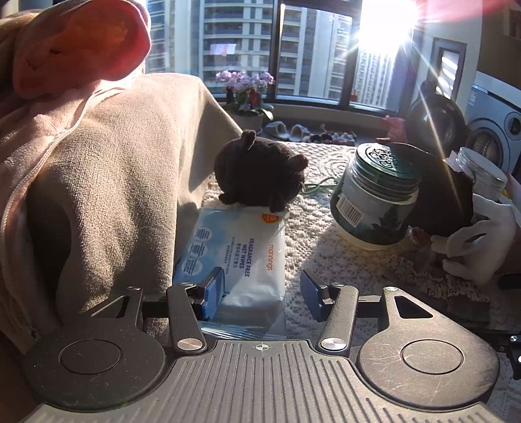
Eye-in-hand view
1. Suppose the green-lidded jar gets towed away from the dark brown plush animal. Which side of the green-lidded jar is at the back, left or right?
left
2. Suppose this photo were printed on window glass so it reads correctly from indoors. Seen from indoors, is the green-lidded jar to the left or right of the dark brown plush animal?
right
